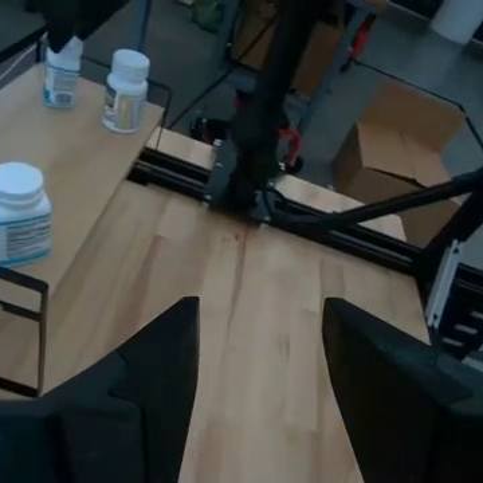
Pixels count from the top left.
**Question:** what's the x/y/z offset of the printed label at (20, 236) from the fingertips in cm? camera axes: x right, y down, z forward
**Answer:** (-18.2, -2.6, 24.8)

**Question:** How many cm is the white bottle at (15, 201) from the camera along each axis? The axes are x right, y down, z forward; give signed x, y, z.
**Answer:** (-16.4, -3.4, 33.3)

